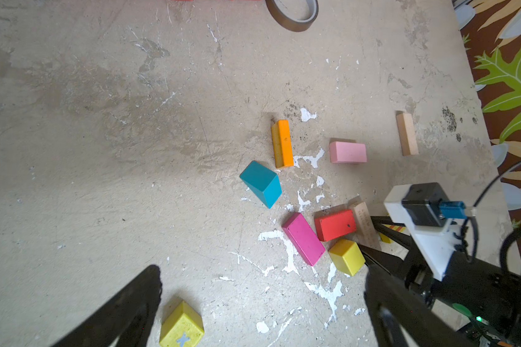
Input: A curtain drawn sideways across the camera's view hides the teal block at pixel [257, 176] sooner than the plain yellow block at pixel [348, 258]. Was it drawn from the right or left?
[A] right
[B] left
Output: [B]
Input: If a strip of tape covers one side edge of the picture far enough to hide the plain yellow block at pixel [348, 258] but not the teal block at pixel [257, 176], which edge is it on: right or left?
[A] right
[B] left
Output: [A]
